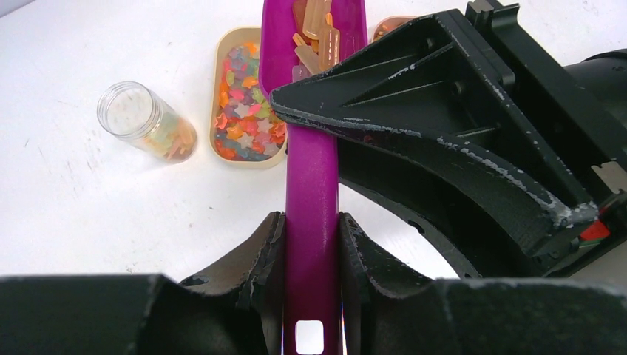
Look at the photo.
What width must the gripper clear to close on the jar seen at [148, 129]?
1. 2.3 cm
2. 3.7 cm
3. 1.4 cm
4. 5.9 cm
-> 4
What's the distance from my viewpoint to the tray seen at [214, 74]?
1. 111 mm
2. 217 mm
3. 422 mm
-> 3
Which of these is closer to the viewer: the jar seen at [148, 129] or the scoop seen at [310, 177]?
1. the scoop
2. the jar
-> 1
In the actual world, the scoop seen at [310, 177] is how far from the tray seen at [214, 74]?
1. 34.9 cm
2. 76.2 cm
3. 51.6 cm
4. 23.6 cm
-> 1
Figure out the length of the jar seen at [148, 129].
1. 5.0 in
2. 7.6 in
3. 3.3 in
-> 1
